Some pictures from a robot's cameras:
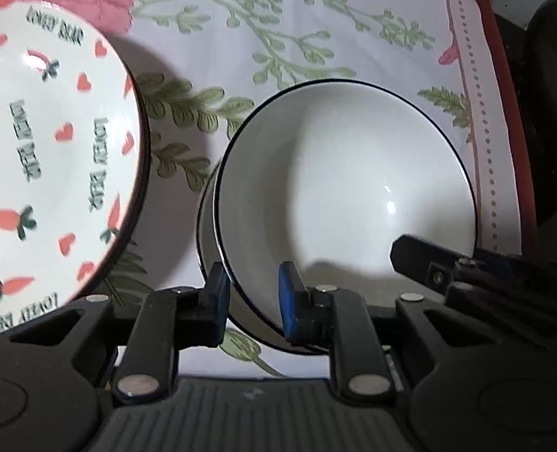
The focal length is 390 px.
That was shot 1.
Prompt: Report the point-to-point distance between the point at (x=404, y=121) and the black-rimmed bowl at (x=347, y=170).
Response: 0.038 m

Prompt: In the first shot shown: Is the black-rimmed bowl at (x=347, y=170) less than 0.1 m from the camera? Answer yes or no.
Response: No

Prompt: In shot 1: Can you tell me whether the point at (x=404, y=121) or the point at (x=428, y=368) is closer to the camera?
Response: The point at (x=428, y=368)

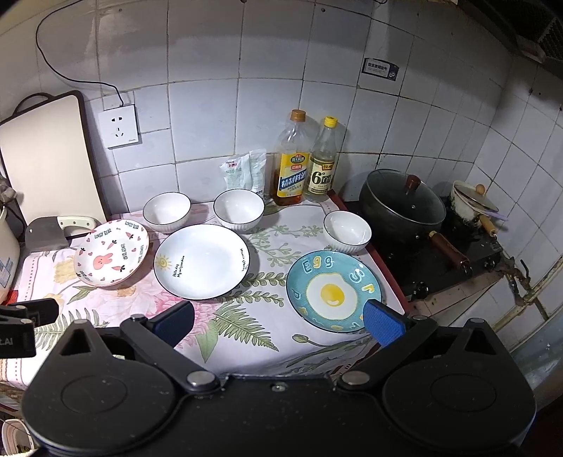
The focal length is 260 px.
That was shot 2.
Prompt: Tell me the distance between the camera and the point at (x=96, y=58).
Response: 0.330 m

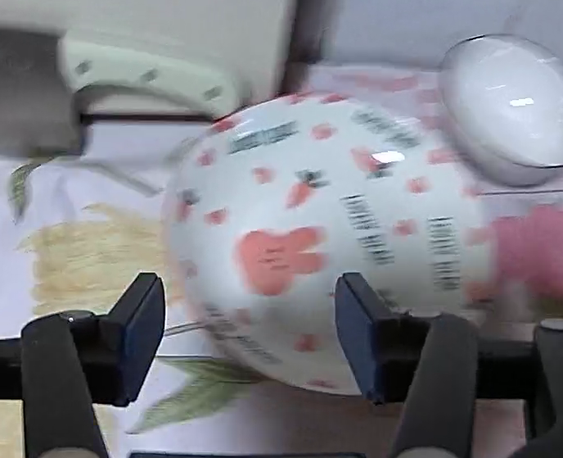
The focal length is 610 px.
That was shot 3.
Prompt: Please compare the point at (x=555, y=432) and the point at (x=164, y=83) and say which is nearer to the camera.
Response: The point at (x=555, y=432)

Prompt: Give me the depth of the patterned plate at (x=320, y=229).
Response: 0.386 m

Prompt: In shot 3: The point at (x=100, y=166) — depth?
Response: 0.381 m

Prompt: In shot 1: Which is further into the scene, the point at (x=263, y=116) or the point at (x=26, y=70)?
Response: The point at (x=26, y=70)

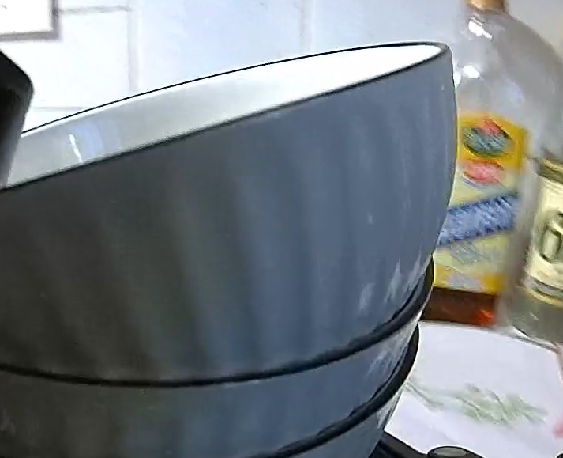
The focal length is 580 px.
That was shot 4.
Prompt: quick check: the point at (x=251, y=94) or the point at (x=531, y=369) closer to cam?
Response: The point at (x=251, y=94)

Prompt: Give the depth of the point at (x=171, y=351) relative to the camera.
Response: 0.065 m

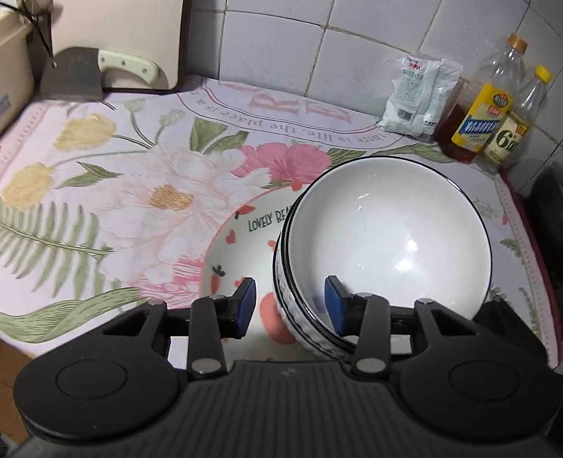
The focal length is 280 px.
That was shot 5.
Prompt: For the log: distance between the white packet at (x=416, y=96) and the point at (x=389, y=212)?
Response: 0.300 m

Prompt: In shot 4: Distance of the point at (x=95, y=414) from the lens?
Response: 0.065 m

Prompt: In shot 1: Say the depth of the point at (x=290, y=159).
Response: 0.189 m

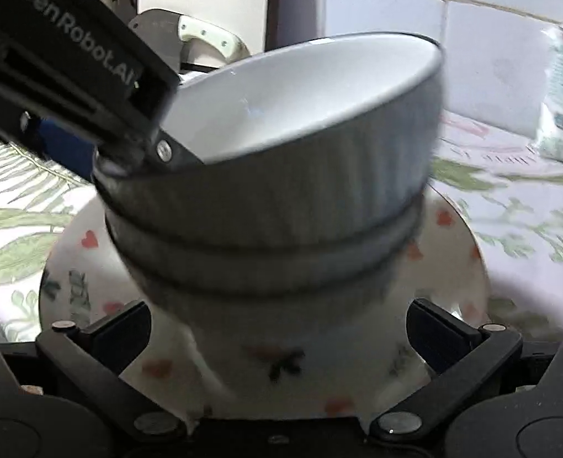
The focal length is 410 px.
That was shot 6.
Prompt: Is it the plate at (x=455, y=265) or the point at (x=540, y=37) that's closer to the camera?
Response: The plate at (x=455, y=265)

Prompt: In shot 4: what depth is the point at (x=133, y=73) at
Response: 0.502 m

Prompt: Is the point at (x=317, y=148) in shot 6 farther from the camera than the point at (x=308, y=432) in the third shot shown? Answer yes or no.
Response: No

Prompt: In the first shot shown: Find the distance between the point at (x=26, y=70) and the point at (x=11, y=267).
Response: 0.122 m

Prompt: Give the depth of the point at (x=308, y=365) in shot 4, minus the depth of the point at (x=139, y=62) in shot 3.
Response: -0.272 m

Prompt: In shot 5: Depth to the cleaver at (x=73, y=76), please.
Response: 0.312 m

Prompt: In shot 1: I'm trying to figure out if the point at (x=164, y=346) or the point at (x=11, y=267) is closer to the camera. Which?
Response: The point at (x=164, y=346)

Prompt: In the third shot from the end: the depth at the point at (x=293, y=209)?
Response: 0.064 m

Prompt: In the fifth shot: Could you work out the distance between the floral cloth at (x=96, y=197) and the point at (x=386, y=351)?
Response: 0.310 m

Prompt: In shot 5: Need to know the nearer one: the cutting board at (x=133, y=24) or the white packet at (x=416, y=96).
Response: The cutting board

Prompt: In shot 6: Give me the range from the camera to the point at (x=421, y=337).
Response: 0.117 m

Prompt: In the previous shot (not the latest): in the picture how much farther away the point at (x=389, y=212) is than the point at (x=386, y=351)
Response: 0.113 m

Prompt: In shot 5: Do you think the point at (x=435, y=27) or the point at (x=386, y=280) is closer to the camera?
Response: The point at (x=386, y=280)

